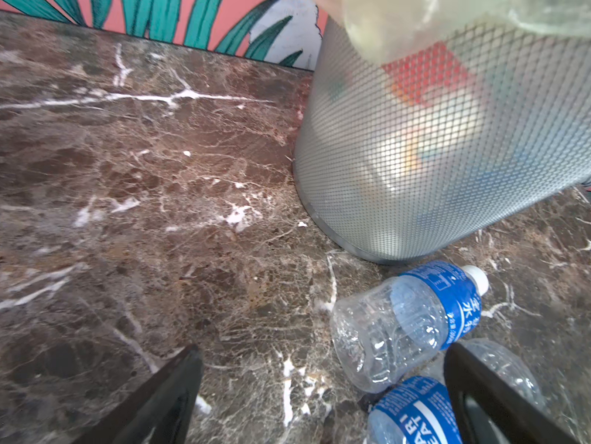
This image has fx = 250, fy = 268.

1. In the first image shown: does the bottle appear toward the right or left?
Right
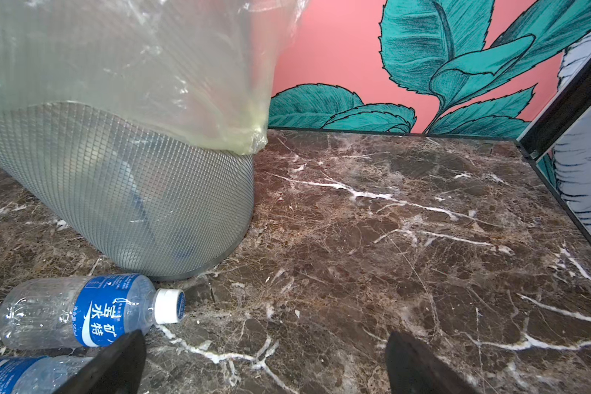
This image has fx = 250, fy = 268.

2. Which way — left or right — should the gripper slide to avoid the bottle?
Right
